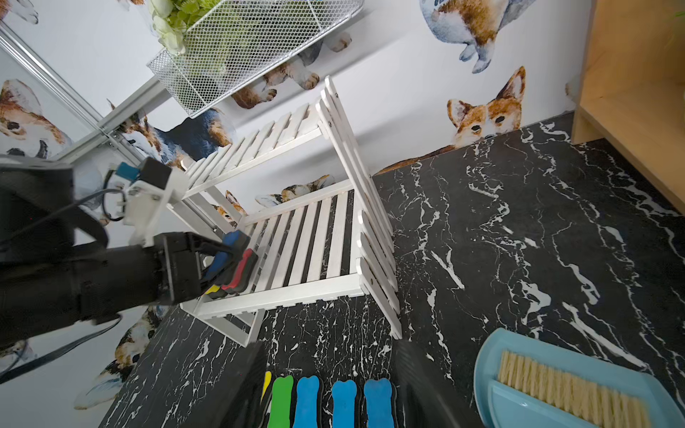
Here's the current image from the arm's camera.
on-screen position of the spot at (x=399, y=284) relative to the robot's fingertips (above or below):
Above
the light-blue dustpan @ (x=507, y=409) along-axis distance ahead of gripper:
7.6 cm
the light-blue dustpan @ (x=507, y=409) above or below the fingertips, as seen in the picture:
Below
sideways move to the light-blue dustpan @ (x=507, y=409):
Right: 17.9 cm
